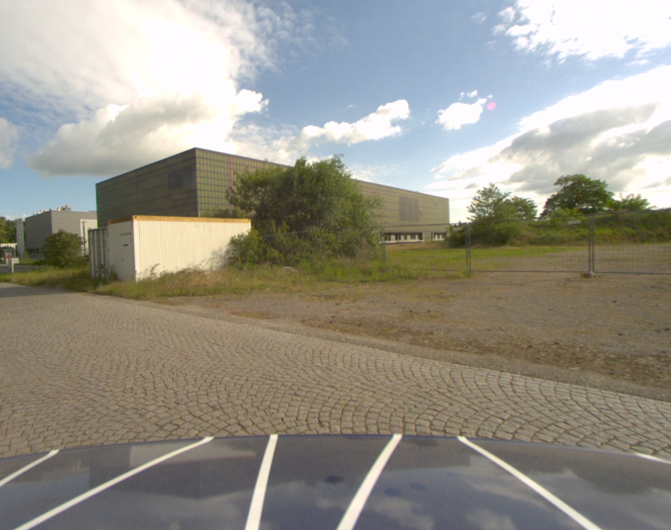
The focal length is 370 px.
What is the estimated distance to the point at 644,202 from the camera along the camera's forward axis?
66.3m

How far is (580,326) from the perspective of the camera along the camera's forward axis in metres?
7.22

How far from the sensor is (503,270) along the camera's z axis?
16849mm

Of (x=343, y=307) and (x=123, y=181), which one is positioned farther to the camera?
(x=123, y=181)

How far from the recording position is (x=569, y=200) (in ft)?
261

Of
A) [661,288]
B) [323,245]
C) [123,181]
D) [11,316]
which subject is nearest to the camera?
[11,316]

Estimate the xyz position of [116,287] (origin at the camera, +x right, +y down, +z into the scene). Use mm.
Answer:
(-7866, 807, 11971)

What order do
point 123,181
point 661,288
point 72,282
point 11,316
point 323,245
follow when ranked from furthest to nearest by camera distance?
point 123,181
point 323,245
point 72,282
point 661,288
point 11,316

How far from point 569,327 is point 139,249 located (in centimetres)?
1300

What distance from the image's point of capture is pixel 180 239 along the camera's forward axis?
1446 cm

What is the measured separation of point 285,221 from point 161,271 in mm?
9653

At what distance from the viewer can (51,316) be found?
28.1 ft

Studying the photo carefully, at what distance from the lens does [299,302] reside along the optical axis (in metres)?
9.95

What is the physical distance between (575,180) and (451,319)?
84233 mm

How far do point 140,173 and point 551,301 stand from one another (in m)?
39.2

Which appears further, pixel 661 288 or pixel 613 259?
pixel 613 259

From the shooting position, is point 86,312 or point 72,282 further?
point 72,282

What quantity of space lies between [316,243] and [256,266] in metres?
4.64

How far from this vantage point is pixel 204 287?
11947 mm

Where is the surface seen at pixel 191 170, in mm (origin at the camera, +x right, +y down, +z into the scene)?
(-13500, -8748, 31784)

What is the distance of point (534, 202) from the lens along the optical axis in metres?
73.5

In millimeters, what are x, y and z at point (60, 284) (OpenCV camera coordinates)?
(-12270, 904, 14454)

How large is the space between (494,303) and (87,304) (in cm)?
1136
